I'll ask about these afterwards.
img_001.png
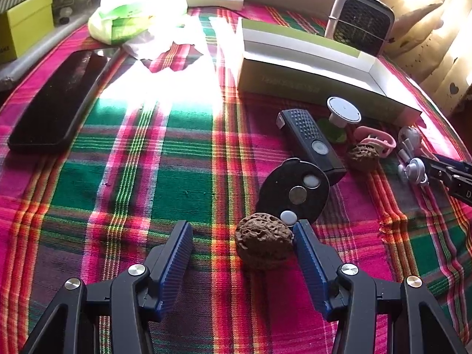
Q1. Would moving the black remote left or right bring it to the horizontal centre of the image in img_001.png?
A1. Left

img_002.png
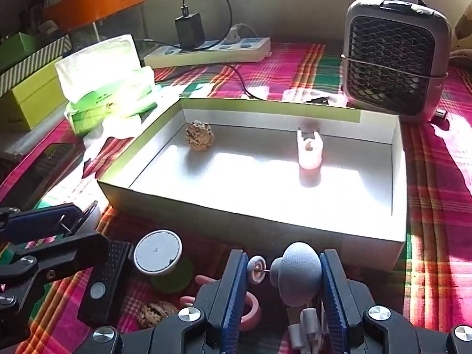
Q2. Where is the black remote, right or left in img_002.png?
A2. Left

